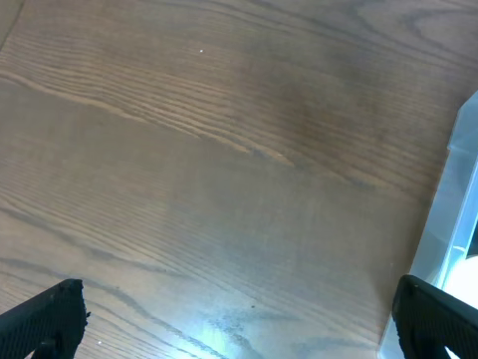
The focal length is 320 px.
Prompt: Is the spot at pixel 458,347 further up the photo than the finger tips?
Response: no

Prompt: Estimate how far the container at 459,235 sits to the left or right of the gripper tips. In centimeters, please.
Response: right: 19.1

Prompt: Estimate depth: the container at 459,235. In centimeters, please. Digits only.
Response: 26.9

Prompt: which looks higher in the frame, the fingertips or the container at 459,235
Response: the container at 459,235

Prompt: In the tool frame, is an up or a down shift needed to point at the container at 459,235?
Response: down

